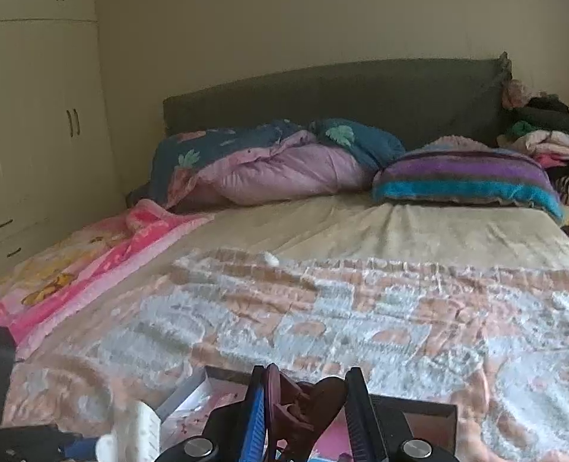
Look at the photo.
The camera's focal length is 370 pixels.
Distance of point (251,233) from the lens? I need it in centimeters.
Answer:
~107.4 centimeters
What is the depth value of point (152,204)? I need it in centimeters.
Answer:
~138.4 centimeters
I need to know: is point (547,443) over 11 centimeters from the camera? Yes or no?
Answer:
yes
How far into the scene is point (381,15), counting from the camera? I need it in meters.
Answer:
~1.883 meters
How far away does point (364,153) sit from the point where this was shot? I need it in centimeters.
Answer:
~129.4 centimeters
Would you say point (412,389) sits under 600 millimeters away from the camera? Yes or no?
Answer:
yes
